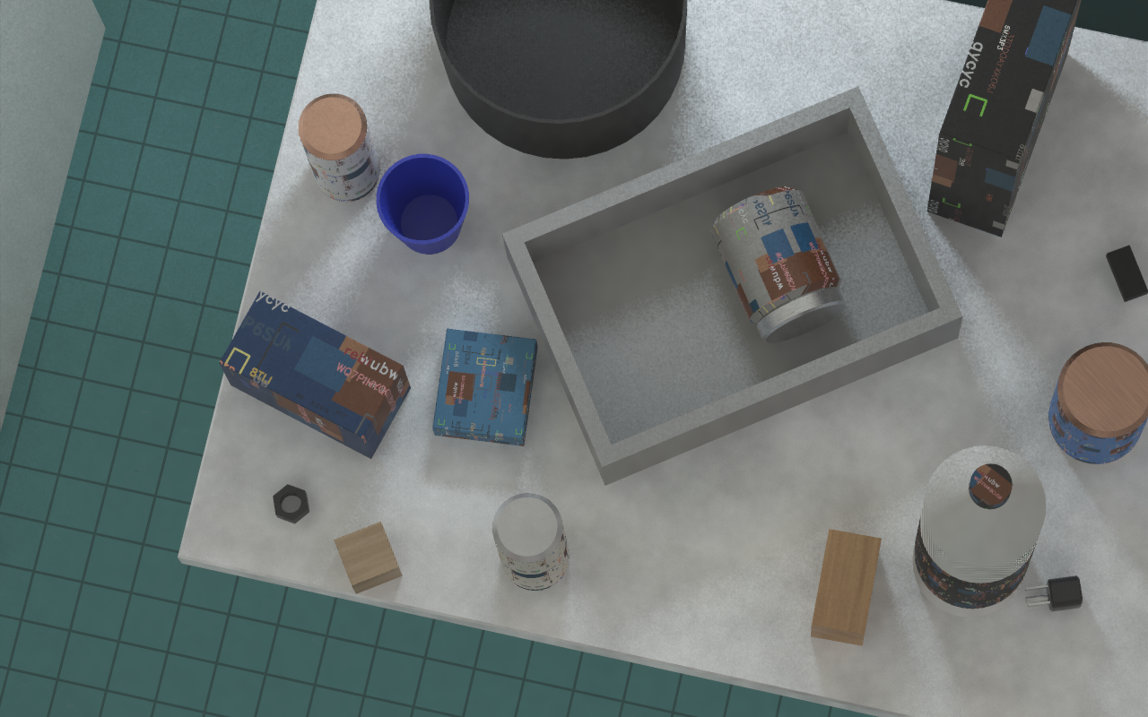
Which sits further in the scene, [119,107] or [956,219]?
[119,107]

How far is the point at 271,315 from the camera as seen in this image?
3408mm

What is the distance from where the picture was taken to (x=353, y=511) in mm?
3457

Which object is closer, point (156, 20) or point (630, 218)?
point (630, 218)

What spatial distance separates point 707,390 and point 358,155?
331mm

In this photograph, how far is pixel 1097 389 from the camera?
334.4 cm

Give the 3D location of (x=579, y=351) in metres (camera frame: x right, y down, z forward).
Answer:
(0.005, -0.005, 3.475)

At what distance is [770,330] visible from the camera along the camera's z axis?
341.2cm

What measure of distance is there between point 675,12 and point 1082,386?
46.4 cm

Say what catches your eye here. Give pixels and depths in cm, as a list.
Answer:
- jar (779, 263): 340.5 cm
- block (368, 557): 340.9 cm

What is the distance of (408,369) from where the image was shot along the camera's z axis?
137.02 inches

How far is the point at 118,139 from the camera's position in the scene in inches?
166.11

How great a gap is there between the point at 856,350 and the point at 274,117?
99.0cm

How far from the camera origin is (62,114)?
4133 mm

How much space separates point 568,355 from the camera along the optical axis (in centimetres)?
340.1

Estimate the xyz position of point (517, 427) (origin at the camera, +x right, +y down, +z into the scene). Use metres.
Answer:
(-0.044, 0.054, 3.438)

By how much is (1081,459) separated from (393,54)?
0.635 m
